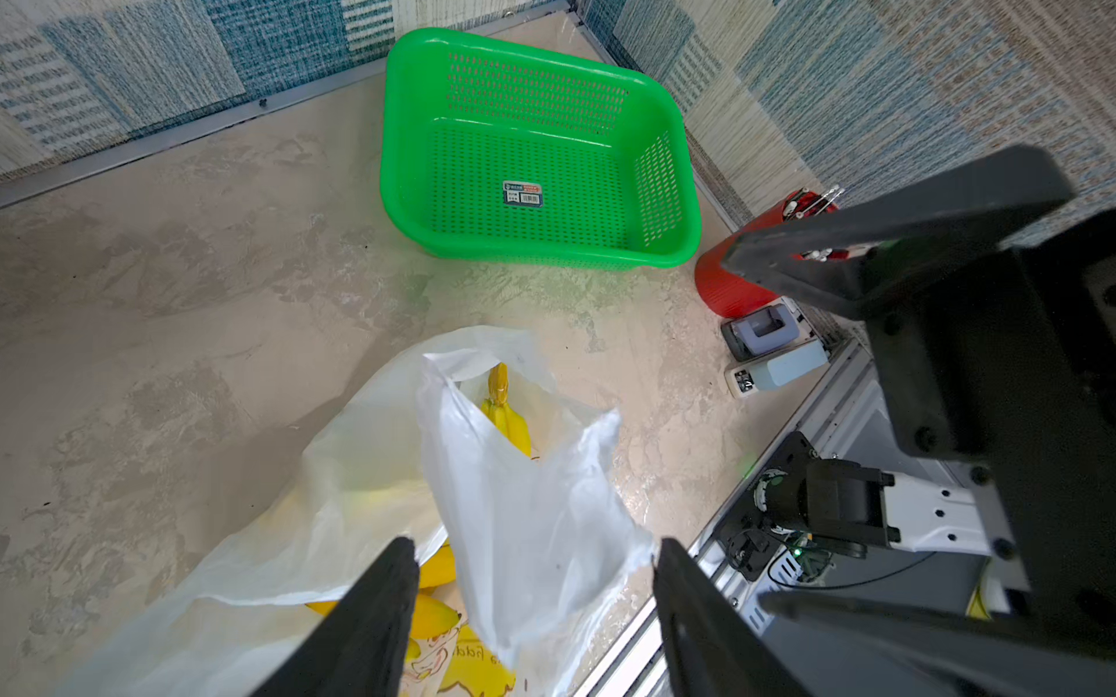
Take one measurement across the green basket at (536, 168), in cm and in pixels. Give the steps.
Physical span: about 37.5 cm
Opposite edges: (383, 139), (689, 160)
Span in the image = sqrt((689 - 383)^2 + (160 - 139)^2) = 307 px
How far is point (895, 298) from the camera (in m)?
0.14
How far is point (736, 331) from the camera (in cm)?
56.4
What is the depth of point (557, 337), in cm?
50.0
